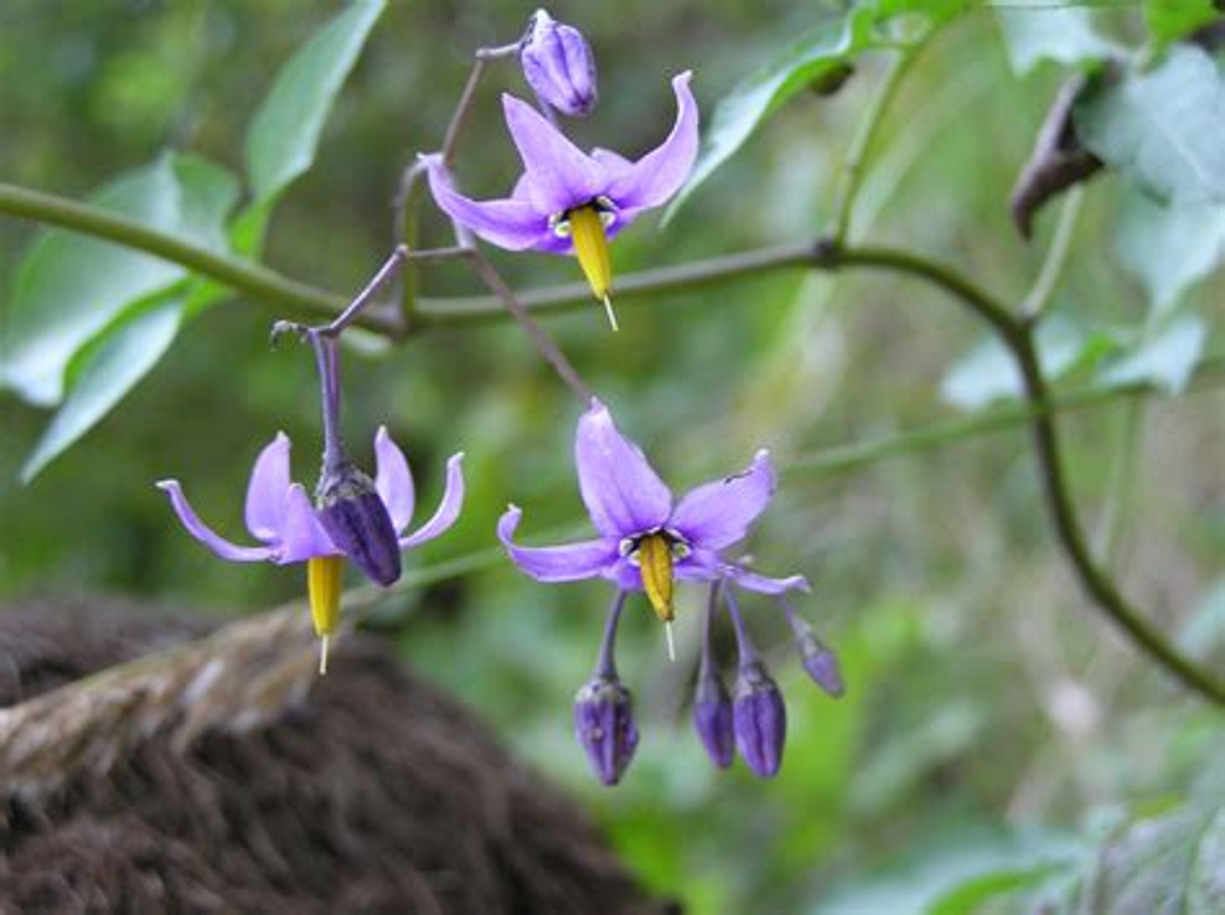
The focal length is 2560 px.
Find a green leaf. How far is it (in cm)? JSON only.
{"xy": [107, 378], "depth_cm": 17.4}
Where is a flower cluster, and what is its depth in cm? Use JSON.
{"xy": [600, 453], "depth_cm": 13.9}
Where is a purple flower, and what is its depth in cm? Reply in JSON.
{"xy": [649, 523], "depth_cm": 14.3}
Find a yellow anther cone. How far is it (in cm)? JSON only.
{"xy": [593, 254], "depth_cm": 14.4}
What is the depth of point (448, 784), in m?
0.19
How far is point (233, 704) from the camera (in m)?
0.18
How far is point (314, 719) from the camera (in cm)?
18.5
